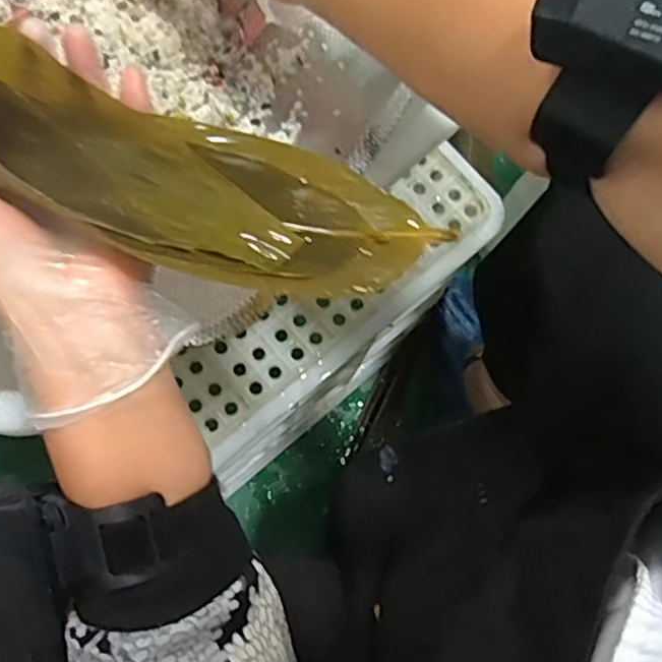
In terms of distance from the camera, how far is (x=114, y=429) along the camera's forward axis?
0.27 metres

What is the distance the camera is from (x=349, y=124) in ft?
1.40

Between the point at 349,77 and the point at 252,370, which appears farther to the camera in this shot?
the point at 252,370

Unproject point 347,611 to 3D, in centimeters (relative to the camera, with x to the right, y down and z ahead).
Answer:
(1.0, 17.8, 41.9)

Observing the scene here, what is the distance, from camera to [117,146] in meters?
0.30

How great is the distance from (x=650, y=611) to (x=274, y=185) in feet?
0.70

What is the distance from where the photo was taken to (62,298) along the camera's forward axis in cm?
25.8

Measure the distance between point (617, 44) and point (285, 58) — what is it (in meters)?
0.28

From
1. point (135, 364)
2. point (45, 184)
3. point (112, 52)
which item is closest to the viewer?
point (135, 364)

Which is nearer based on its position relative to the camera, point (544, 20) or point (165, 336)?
point (544, 20)

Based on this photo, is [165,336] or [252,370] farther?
[252,370]

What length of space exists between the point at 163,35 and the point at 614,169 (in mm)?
288

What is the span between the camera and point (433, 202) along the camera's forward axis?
61.1cm

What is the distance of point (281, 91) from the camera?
1.486ft

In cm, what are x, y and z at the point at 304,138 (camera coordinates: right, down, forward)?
(-1.8, -12.1, 42.8)

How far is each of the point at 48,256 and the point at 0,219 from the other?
0.03 m

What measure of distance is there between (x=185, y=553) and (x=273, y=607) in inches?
2.27

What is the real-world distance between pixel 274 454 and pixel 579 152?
0.59m

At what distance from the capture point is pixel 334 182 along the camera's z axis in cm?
29.3

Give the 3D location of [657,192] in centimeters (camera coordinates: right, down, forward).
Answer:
(12.9, -5.5, 27.9)

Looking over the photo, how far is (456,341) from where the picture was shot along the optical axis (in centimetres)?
86.0

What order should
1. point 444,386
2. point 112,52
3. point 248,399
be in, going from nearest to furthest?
point 112,52, point 248,399, point 444,386

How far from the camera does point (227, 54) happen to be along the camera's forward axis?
46.8 cm
